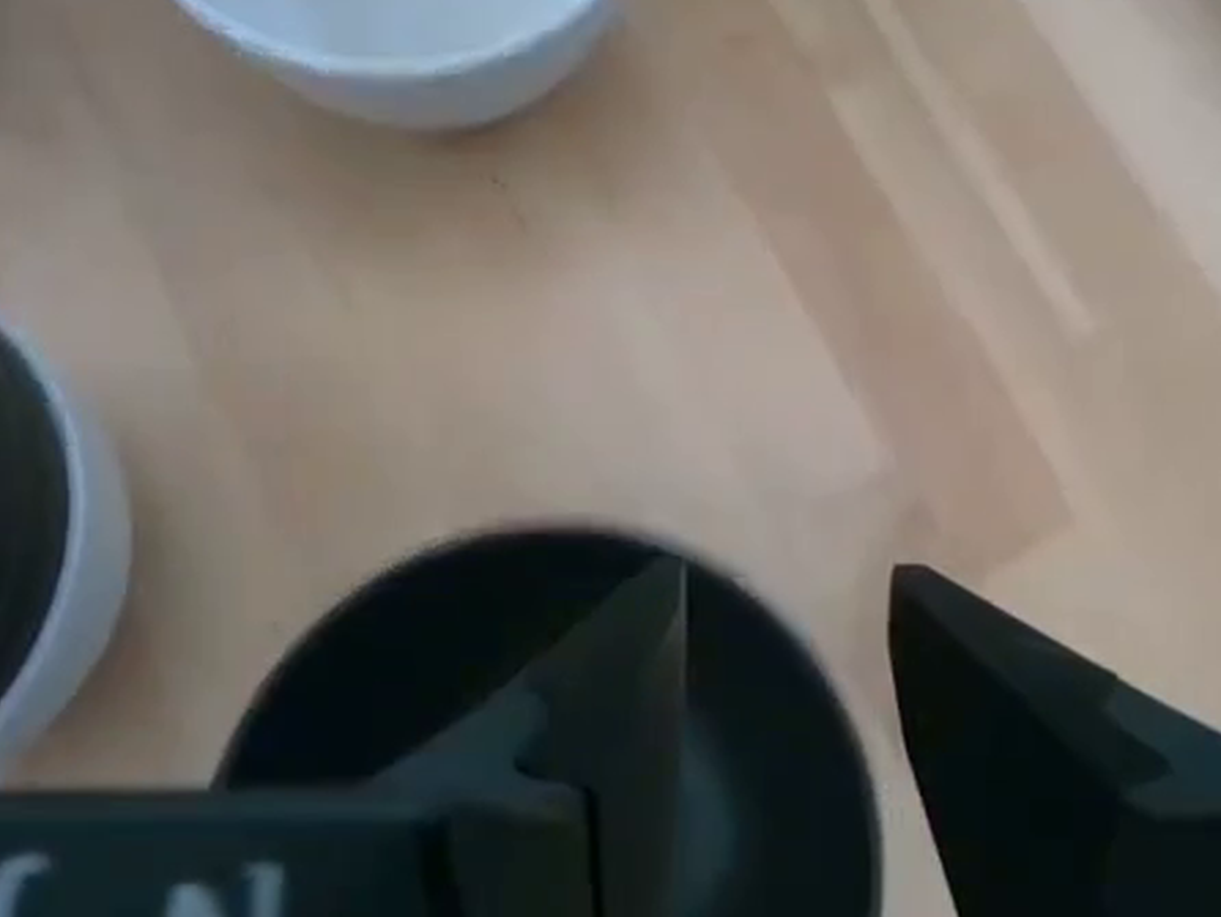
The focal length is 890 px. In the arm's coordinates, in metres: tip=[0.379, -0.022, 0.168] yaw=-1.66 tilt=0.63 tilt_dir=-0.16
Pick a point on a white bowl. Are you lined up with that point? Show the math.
White bowl: at (384, 36)
Where the gripper would land, going straight down: (723, 659)
Offset right in the image ≈ -0.122 m
Offset up in the image ≈ 0.215 m
Image right, in the arm's axes = (cos(yaw), sin(yaw)) = (cos(-1.66), sin(-1.66)) = (-0.089, -0.996)
Image up, in the arm's axes = (-sin(yaw), cos(yaw)) = (0.996, -0.089)
Move = offset right * image right + offset up * image up = -0.122 * (-0.089, -0.996) + 0.215 * (0.996, -0.089) = (0.225, 0.102) m
Target = tip + move = (0.379, -0.022) + (0.225, 0.102) = (0.604, 0.080) m
Distance to move = sqrt(0.225^2 + 0.102^2) = 0.247 m
Lined up (within 0.02 m)? 0.247 >= 0.02, so no
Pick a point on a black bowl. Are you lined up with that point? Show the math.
Black bowl: at (433, 636)
Where the gripper would land, going straight down: (723, 659)
Offset right in the image ≈ -0.076 m
Offset up in the image ≈ 0.003 m
Image right, in the arm's axes = (cos(yaw), sin(yaw)) = (cos(-1.66), sin(-1.66)) = (-0.089, -0.996)
Image up, in the arm's axes = (-sin(yaw), cos(yaw)) = (0.996, -0.089)
Move = offset right * image right + offset up * image up = -0.076 * (-0.089, -0.996) + 0.003 * (0.996, -0.089) = (0.010, 0.075) m
Target = tip + move = (0.379, -0.022) + (0.010, 0.075) = (0.389, 0.053) m
Distance to move = sqrt(0.010^2 + 0.075^2) = 0.076 m
Lined up (within 0.02 m)? 0.076 >= 0.02, so no
